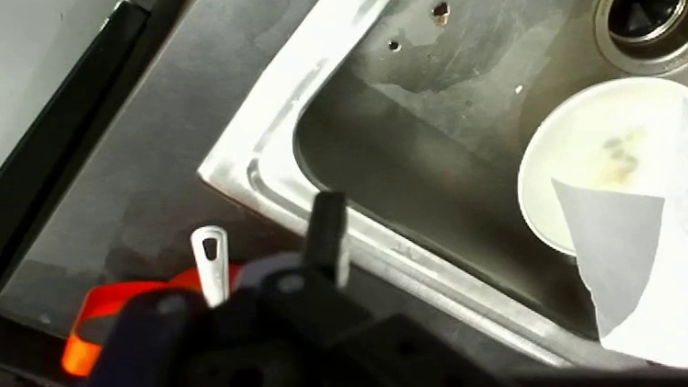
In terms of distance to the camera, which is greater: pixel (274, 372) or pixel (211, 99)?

pixel (211, 99)

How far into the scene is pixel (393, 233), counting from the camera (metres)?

0.493

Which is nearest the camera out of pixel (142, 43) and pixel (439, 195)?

pixel (439, 195)

